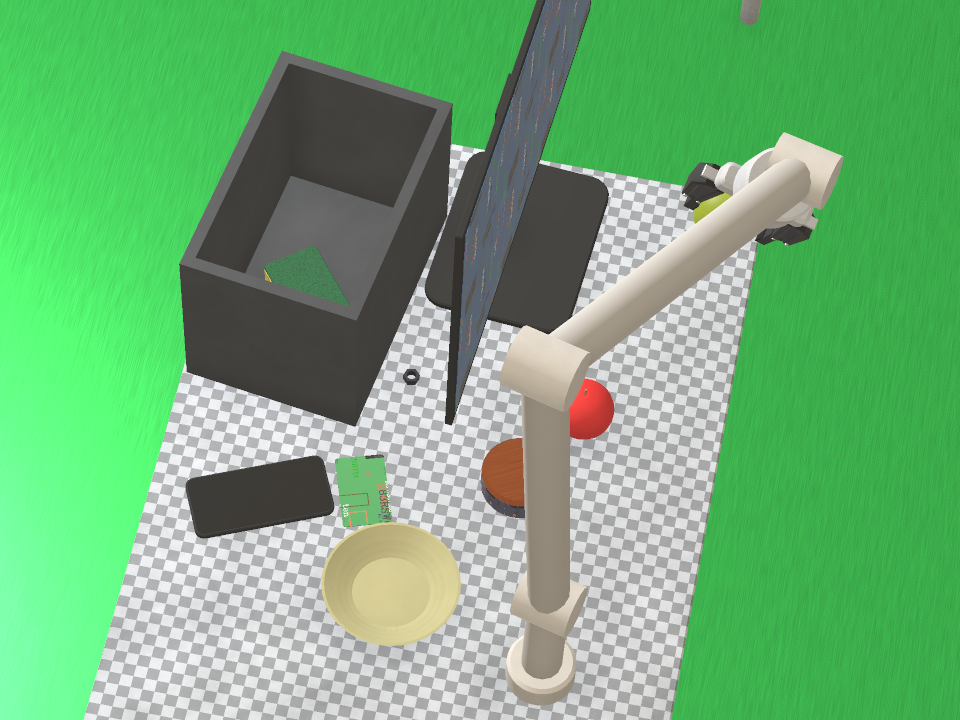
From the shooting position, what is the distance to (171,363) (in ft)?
15.841

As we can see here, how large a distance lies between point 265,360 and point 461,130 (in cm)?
141.2

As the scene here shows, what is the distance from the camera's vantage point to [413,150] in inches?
149.51

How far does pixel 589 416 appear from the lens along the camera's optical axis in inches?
146.11

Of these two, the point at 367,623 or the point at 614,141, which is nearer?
the point at 367,623

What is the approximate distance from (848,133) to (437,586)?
165.9 cm

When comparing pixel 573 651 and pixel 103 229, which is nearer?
pixel 573 651

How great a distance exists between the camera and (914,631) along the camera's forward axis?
4.648 metres

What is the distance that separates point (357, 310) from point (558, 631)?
41.0 centimetres

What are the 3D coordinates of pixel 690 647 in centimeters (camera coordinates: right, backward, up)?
(28.6, -462.3, -39.0)

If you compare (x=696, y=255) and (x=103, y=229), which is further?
(x=103, y=229)

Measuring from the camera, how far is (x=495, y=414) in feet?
12.374

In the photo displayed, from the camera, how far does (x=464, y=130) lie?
5059 millimetres

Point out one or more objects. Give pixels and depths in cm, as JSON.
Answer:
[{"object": "phone", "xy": [259, 496], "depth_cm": 369.7}, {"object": "plate", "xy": [391, 584], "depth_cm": 365.1}]

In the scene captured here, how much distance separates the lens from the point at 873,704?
458.8 cm

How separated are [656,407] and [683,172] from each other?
1.297 metres

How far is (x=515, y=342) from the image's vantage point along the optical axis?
2.918 m

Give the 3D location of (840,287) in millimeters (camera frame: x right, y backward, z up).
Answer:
(523, -4938, 105)
